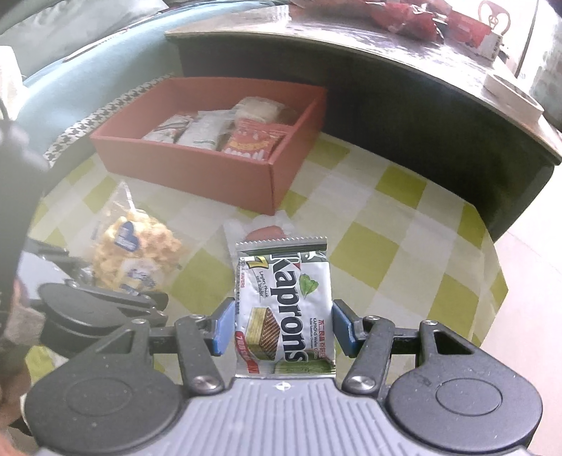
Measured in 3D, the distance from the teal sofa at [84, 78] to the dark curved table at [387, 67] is 43.8 centimeters.
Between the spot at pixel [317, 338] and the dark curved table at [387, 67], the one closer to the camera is the spot at pixel [317, 338].
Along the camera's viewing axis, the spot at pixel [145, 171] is 29.9 centimeters out.
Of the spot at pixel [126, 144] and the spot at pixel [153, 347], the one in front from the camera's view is the spot at pixel [153, 347].
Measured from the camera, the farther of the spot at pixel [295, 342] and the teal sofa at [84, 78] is the teal sofa at [84, 78].
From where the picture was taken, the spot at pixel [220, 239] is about 26.3 centimeters away.
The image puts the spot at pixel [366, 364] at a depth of 6.3 centimeters.
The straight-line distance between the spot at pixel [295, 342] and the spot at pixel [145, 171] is 28.0 centimeters.
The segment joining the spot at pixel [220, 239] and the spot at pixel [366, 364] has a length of 21.8 centimeters.
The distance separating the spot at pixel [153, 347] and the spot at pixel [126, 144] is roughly 27.2 centimeters.
